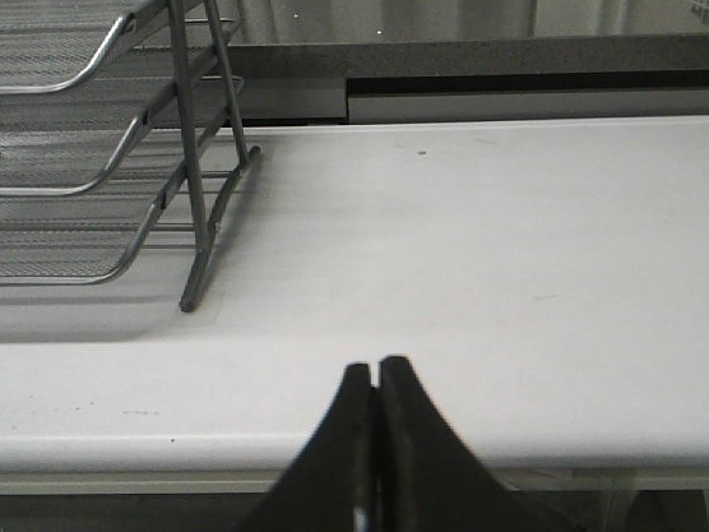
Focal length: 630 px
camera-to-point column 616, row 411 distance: 0.346 m
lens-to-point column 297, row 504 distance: 0.071 m
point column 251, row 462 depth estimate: 0.340 m
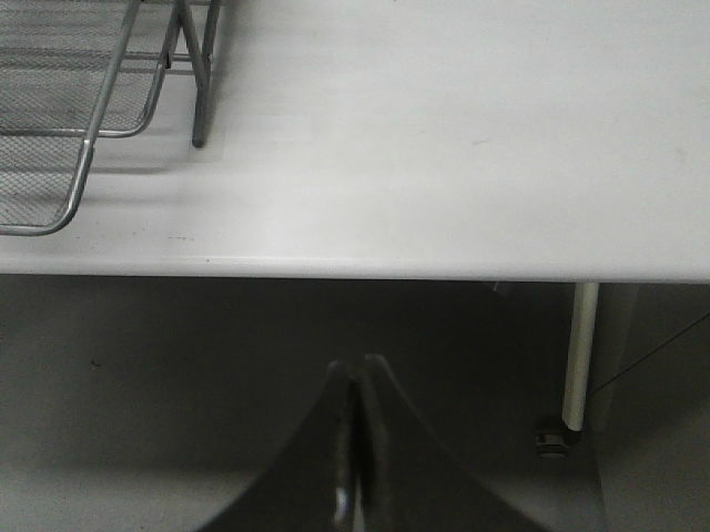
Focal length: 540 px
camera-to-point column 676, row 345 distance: 0.642 m
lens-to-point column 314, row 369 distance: 1.142 m
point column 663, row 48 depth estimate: 0.538 m
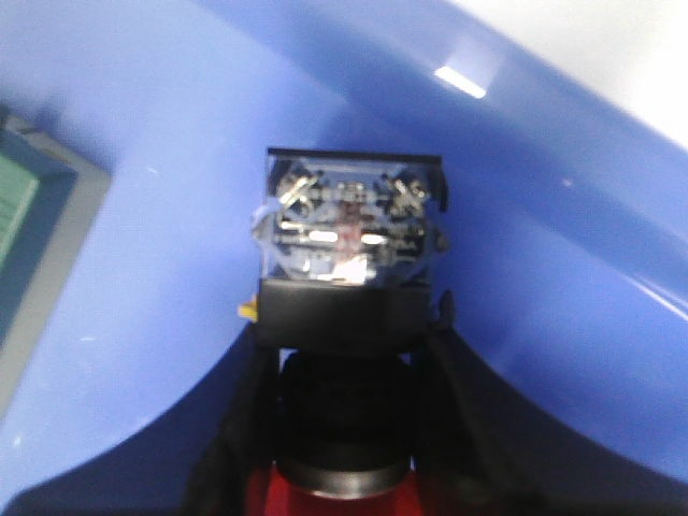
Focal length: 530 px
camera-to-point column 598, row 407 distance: 0.142 m
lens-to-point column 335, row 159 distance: 0.104 m
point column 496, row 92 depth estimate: 0.107 m
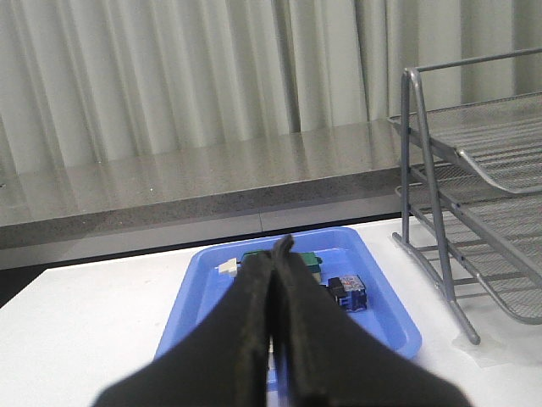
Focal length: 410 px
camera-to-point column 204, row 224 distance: 0.769 m
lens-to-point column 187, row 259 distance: 0.720 m
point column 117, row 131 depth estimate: 1.282 m
